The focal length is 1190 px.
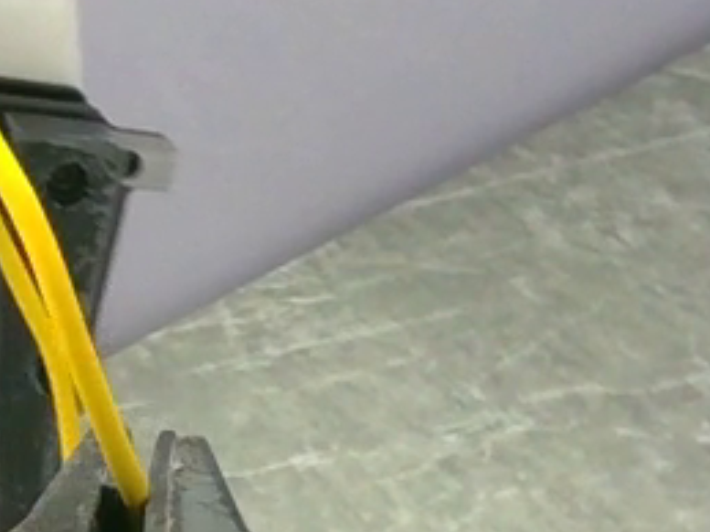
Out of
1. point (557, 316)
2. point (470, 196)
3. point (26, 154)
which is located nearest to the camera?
point (26, 154)

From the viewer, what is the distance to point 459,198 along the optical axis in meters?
0.90

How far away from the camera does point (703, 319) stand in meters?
0.75

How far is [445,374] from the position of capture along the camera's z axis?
2.523 feet

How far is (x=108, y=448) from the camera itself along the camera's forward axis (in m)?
0.13

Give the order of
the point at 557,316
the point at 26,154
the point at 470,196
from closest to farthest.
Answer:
the point at 26,154, the point at 557,316, the point at 470,196

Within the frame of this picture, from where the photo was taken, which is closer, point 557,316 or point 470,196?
point 557,316

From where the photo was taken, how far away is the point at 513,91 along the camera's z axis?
3.090ft

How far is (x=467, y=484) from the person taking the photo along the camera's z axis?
2.290 feet

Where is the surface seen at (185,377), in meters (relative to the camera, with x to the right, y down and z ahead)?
(-0.121, 0.078, 0.829)

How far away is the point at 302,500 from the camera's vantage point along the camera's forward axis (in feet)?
2.36

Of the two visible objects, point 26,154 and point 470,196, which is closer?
point 26,154

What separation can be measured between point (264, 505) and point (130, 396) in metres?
0.16

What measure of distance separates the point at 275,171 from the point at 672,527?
386 mm

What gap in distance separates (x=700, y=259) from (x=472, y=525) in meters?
0.24

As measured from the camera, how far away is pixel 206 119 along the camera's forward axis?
831 mm

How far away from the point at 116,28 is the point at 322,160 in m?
0.20

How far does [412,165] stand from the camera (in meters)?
0.93

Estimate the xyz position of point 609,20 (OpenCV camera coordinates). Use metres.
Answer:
(0.190, -0.187, 0.949)

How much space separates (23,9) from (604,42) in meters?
0.80

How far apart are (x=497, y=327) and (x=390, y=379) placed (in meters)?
0.08

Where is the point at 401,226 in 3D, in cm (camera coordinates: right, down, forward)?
(3.1, -2.9, 89.5)
